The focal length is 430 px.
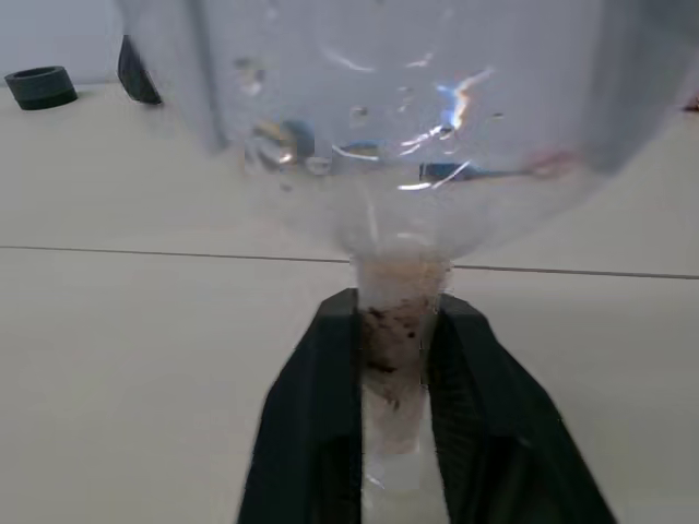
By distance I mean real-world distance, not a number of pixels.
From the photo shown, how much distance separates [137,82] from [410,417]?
1.501 ft

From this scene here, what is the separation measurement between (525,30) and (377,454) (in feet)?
0.298

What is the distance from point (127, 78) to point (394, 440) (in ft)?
1.500

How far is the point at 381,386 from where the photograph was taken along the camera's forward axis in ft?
0.286

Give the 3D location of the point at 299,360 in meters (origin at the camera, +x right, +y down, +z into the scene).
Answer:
(-0.008, 0.016, 0.069)

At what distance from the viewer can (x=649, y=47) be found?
80mm

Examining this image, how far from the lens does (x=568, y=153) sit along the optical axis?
0.272ft

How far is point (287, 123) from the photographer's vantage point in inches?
3.03

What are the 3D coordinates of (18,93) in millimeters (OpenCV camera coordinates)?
(-384, -197, 485)

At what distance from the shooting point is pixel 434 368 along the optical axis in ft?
0.270

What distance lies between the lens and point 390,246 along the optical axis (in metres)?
0.074

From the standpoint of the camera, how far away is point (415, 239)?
2.91 inches

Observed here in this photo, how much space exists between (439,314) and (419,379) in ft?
0.050

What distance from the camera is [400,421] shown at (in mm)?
93

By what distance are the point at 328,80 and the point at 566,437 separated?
67 mm

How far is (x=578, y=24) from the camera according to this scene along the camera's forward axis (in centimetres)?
7.1

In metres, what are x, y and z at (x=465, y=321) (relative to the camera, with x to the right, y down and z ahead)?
(0.021, 0.010, 0.075)
